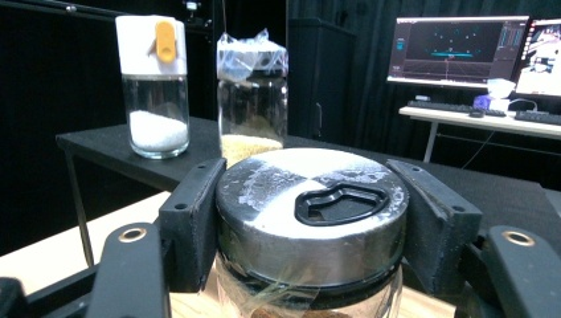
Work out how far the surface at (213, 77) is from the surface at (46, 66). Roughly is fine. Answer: About 74cm
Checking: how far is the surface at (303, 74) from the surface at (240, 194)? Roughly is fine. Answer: About 159cm
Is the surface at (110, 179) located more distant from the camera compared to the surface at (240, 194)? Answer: Yes
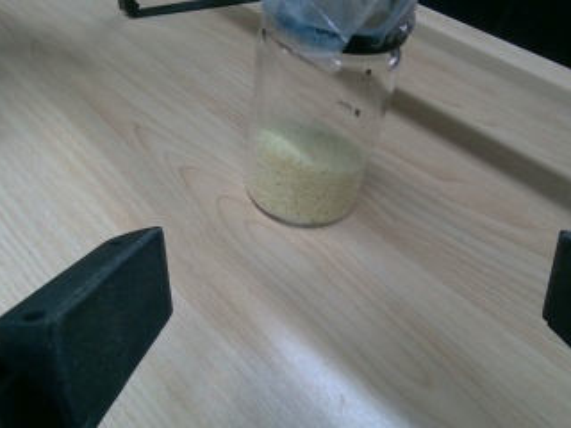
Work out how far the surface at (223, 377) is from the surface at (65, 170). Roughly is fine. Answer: About 13cm
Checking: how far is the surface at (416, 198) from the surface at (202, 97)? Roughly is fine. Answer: About 15cm
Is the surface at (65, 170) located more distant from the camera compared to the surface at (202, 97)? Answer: No
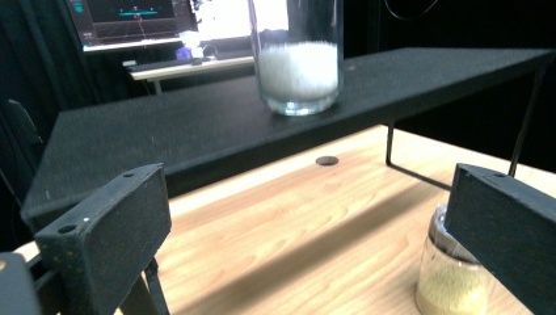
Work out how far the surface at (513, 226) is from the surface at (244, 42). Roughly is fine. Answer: About 200cm
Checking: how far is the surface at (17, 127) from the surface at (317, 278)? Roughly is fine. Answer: About 132cm
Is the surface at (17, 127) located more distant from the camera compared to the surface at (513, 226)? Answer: Yes
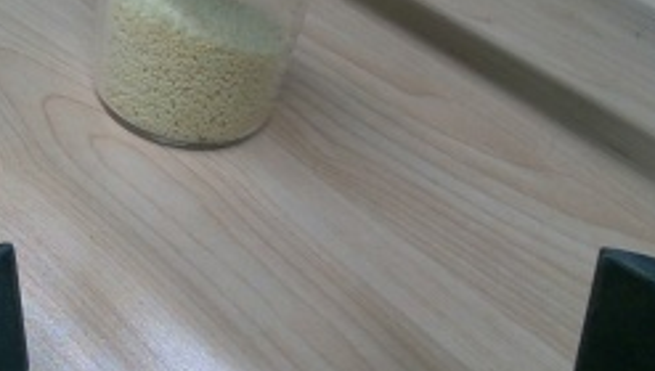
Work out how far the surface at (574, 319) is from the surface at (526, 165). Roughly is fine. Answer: About 7cm
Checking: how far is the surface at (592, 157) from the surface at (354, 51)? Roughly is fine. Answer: About 10cm
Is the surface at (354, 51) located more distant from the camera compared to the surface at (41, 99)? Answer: Yes
